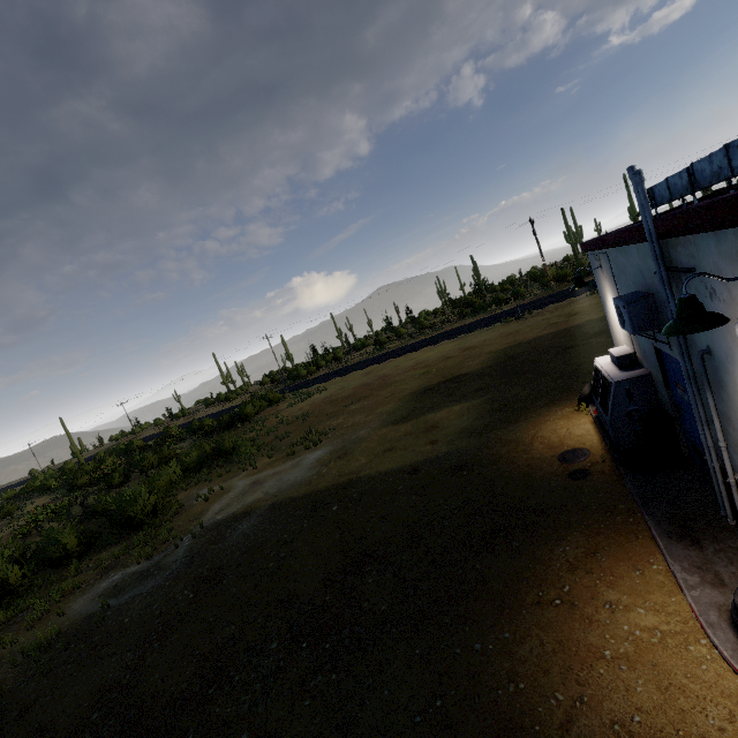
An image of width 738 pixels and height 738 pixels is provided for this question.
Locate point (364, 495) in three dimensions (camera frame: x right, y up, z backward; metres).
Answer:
(-0.12, -3.76, -10.98)

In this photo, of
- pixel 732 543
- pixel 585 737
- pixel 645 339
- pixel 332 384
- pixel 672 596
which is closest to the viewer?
pixel 585 737

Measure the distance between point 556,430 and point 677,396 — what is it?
3755mm

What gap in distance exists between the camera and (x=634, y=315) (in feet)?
18.4

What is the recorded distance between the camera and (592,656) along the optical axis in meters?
4.21

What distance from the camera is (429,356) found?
98.9 ft

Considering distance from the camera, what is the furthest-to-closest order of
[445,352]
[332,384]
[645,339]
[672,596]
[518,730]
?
[332,384], [445,352], [645,339], [672,596], [518,730]

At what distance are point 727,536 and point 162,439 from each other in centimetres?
4775

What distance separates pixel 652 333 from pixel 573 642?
16.2 feet

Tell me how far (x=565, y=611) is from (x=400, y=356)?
31838 millimetres

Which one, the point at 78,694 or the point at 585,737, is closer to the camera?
the point at 585,737

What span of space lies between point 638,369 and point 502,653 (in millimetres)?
5876

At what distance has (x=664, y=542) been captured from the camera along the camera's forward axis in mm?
5172

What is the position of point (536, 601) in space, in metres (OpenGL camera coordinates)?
(2.37, -3.29, -5.22)

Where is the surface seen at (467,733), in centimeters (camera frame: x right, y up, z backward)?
(107, -397, -402)

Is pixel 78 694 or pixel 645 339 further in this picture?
pixel 78 694

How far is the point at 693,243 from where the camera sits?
154 inches

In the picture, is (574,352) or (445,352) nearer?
(574,352)

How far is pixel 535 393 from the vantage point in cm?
1326

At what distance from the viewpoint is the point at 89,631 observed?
9.86m

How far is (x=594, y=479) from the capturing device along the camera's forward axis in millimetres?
7273

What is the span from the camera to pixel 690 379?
4.97m

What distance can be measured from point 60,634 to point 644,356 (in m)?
16.4
